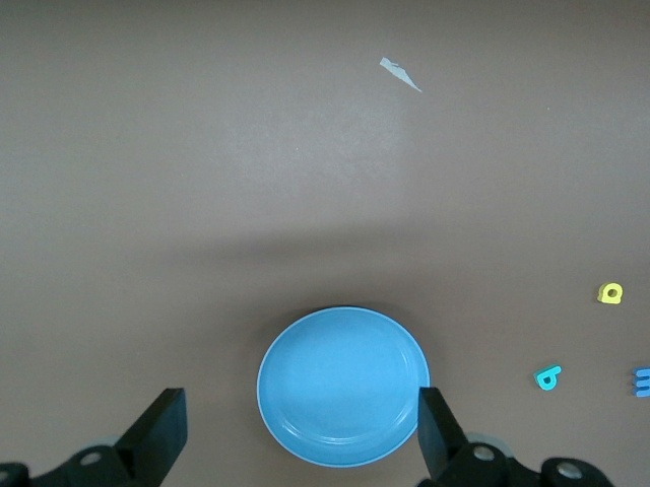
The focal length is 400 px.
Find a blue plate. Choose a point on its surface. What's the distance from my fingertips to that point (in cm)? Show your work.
Where the fingertips would meet: at (303, 396), depth ≈ 16.4 cm
Blue plate: at (341, 377), depth ≈ 46.5 cm
Ahead = object depth - fingertip depth = 46.5 - 16.4 = 30.1 cm
Right of the fingertips ≈ 2.6 cm
Down from the fingertips ≈ 9.2 cm
Distance = sqrt(ahead^2 + right^2 + down^2) = sqrt(30.1^2 + 2.6^2 + 9.2^2) = 31.6 cm
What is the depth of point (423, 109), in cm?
42.7
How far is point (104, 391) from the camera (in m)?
0.46
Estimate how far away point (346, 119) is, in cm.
42.5
